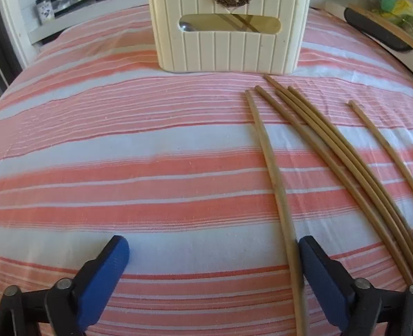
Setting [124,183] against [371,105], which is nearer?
[124,183]

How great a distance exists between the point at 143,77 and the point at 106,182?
132 millimetres

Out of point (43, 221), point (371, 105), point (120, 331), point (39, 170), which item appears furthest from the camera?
point (371, 105)

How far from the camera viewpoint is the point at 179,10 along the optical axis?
0.530 ft

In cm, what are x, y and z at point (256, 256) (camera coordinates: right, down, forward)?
(2.6, 4.7, 10.6)

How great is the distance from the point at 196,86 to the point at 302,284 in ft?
0.605

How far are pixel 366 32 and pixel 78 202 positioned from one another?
27.29 inches

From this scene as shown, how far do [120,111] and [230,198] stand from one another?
0.128 metres

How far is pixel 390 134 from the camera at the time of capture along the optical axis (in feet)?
0.532

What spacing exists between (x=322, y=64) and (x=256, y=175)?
0.214 m

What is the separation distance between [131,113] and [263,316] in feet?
0.594

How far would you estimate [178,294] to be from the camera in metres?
0.096

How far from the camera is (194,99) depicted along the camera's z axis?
18.5 centimetres

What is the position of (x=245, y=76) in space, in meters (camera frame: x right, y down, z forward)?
(0.039, -0.093, 0.205)

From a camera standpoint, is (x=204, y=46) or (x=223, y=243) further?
(x=204, y=46)

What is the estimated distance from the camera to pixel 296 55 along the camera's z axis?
0.646 feet

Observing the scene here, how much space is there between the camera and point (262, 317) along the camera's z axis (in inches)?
3.41

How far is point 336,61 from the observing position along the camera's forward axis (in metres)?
0.247

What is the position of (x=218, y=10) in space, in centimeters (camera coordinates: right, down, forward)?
(0.9, -14.5, 16.0)

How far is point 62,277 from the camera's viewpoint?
0.322 ft

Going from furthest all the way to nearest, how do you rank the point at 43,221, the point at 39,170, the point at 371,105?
the point at 371,105 > the point at 39,170 > the point at 43,221

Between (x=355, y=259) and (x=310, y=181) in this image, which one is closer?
(x=355, y=259)

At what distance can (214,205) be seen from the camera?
0.412 feet
